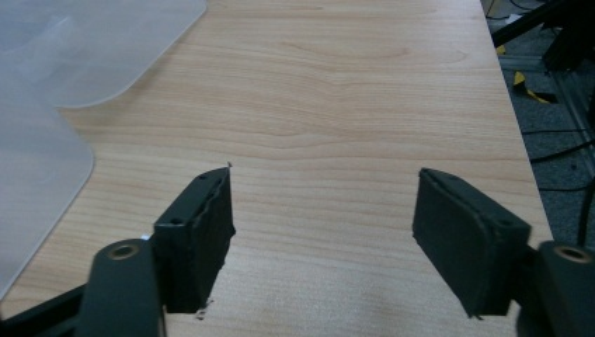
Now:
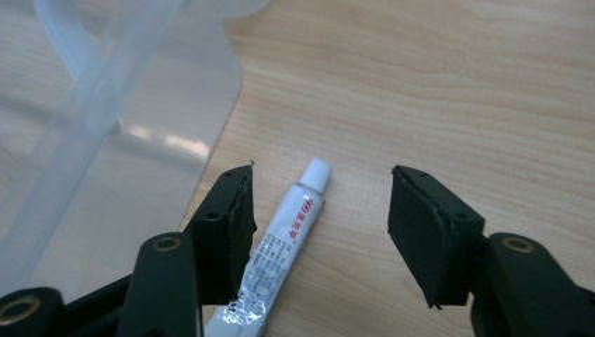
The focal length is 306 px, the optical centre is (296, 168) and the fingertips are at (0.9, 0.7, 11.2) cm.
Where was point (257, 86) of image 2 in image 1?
[109, 170]
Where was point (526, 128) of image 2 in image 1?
[392, 174]
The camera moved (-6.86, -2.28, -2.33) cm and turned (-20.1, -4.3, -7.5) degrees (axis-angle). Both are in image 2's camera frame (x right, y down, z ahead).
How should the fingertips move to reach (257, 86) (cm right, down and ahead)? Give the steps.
Same point in image 1: (109, 170)
Lens distortion: small
Corrected for the turn = (109, 170) rotated by (20.1, 4.3, 7.5) degrees = (135, 36)
Shift in x = 135 - 257 = -122 px
Pixels from centre = 135 - 296 = -161 px
Depth = (focal length * move right - pixels from centre * move ahead) / shift = (306 * (-6.86) - (-161) * (-2.33)) / (-122) = (-2099.16 - 375.13) / (-122) = -2474.29 / (-122) = 20.3 cm
Right of the camera = (x - centre x) * depth / focal length = (257 - 296) * 20.3 / 306 = -2.6 cm
Down from the camera = (y - centre y) * depth / focal length = (86 - 168) * 20.3 / 306 = -5.4 cm
From the fingertips = (right, down, depth) - fingertips = (-2.6, -5.4, 20.3) - (0.9, 0.7, 11.2) = (-3.5, -6.1, 9.1) cm
Between the fingers? no
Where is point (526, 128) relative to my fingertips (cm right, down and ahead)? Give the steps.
Same point in image 1: (392, 174)
Lens distortion: small
Corrected for the turn = (392, 174) rotated by (20.1, 4.3, 7.5) degrees = (429, 77)
Shift in x = 429 - 526 = -97 px
Pixels from centre = 429 - 296 = 133 px
Depth = (focal length * move right - pixels from centre * move ahead) / shift = (306 * (-6.86) - 133 * (-2.33)) / (-97) = (-2099.16 - (-309.89)) / (-97) = -1789.27 / (-97) = 18.4 cm
Right of the camera: about 14.0 cm
Down from the camera: about -2.4 cm
From the fingertips = (right, down, depth) - fingertips = (14.0, -2.4, 18.4) - (0.9, 0.7, 11.2) = (13.1, -3.1, 7.2) cm
Between the fingers? no
